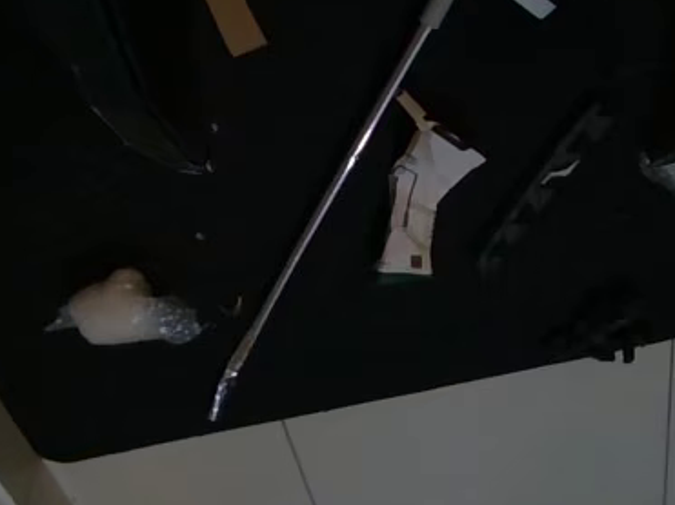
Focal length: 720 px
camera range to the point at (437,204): 67.5 cm
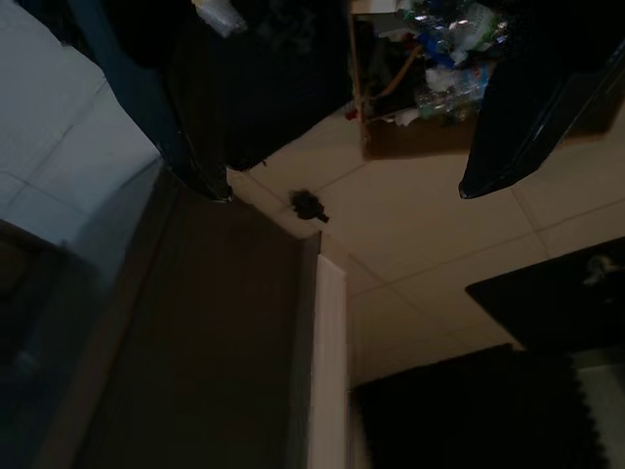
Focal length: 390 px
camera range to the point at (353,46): 49.6 cm
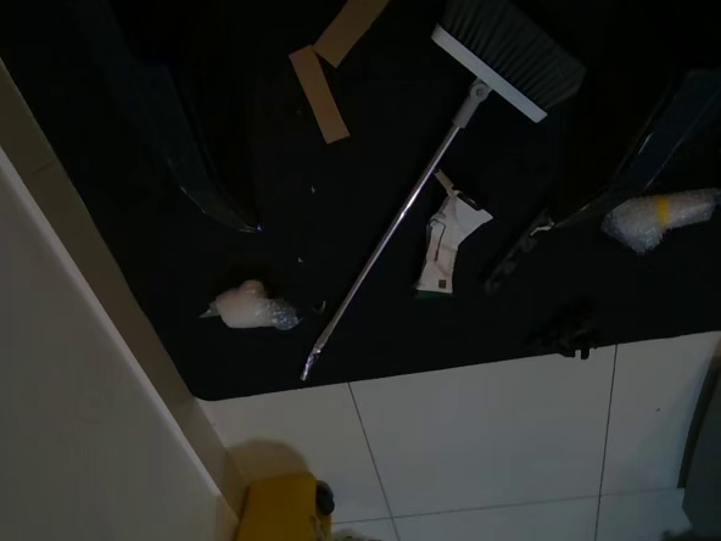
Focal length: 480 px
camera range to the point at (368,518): 106.7 cm
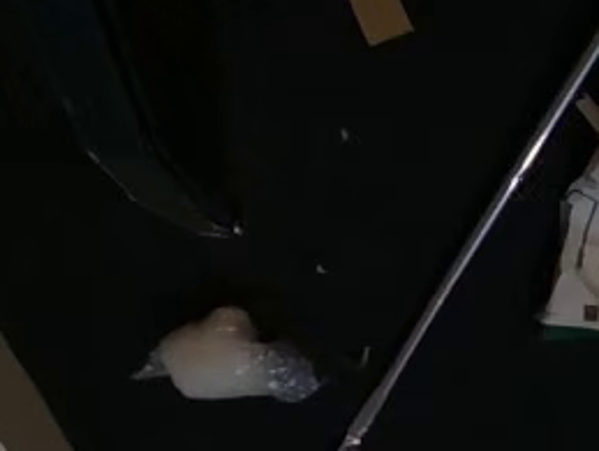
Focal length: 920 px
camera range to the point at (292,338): 73.5 cm
